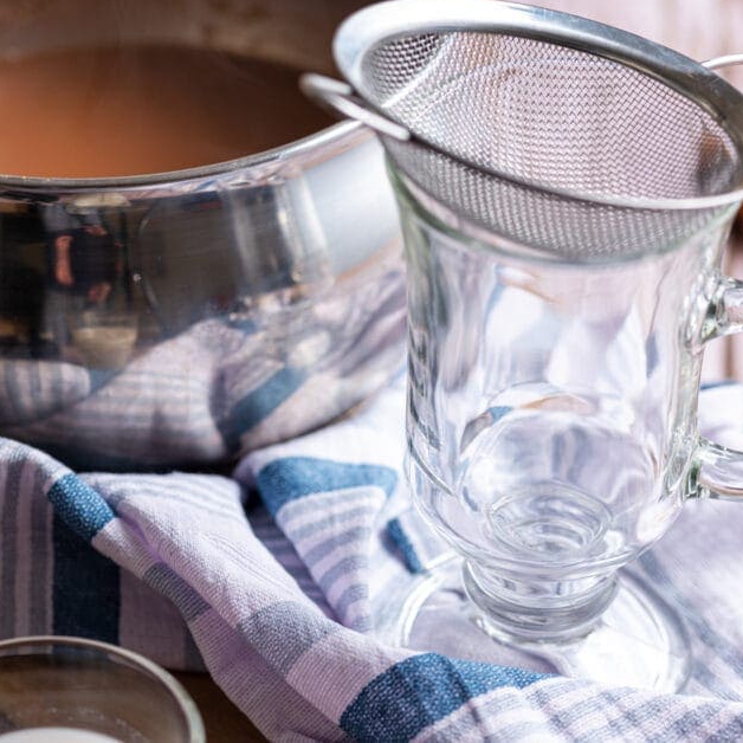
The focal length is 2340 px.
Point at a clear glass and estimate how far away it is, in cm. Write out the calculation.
Pixel: (579, 437)
Opposite edges: (510, 661), (721, 207)
Apparent size = √((721 − 510)² + (661 − 207)²) = 501 px
Real size ≈ 11.8 cm
Distance from the camera = focal length × real size / apparent size = 2340 × 11.8 / 501 = 55.1 cm
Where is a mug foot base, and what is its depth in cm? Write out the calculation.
Pixel: (592, 656)
Opposite edges: (394, 618), (689, 651)
Apparent size = √((689 − 394)² + (651 − 618)²) = 297 px
Real size ≈ 7.5 cm
Distance from the camera = focal length × real size / apparent size = 2340 × 7.5 / 297 = 59.1 cm
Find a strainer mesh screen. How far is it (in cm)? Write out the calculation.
Pixel: (549, 140)
Opposite edges: (360, 82), (734, 187)
Apparent size = √((734 − 360)² + (187 − 82)²) = 388 px
Real size ≈ 9.2 cm
Distance from the camera = focal length × real size / apparent size = 2340 × 9.2 / 388 = 55.5 cm
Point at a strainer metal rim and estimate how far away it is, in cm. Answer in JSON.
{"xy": [576, 39], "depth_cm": 55.2}
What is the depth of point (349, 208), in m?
0.599
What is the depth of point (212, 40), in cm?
75.3
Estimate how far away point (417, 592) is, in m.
0.604
